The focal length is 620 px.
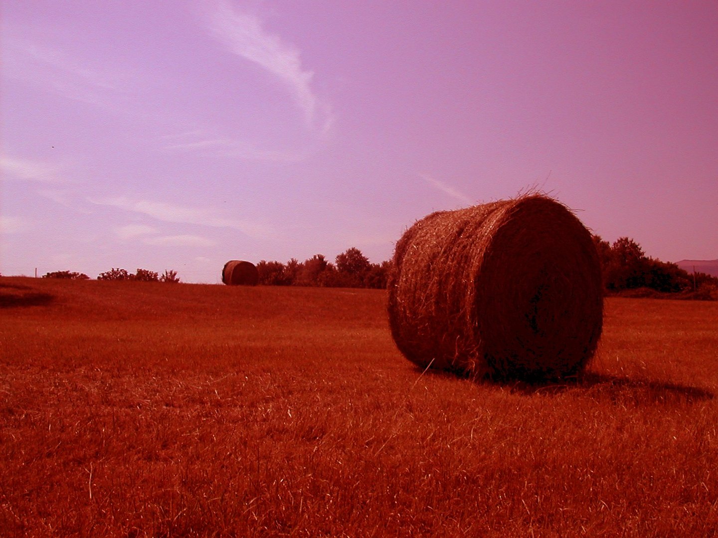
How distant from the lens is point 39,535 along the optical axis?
3225 mm

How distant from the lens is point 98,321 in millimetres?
18891

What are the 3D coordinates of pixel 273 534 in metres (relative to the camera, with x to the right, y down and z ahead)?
(-0.47, 1.45, 3.37)

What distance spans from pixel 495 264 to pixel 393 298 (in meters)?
2.05

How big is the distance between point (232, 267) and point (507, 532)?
31436mm

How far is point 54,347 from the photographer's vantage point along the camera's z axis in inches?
419

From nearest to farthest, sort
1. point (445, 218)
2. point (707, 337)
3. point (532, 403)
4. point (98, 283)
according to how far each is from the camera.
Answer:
point (532, 403)
point (445, 218)
point (707, 337)
point (98, 283)

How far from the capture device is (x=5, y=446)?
4711 mm

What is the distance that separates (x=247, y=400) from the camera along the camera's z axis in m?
6.65

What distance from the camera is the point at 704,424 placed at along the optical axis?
5.54 meters

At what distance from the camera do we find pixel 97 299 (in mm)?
23547

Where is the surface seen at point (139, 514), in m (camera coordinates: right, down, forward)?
(-1.26, 1.41, 3.53)

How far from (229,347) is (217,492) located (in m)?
7.43

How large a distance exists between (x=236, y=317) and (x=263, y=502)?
18096 millimetres

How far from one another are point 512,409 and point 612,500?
2.37 metres

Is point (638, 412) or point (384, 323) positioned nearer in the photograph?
point (638, 412)

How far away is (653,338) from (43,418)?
519 inches

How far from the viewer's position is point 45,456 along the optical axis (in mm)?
4562

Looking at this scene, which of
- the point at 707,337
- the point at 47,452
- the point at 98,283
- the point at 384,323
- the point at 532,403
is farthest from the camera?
the point at 98,283

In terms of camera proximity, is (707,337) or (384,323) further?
(384,323)

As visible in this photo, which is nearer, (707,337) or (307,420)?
(307,420)

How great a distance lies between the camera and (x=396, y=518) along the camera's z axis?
3.58 meters

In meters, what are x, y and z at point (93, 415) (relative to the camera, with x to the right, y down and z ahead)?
(-2.50, 1.38, 5.80)
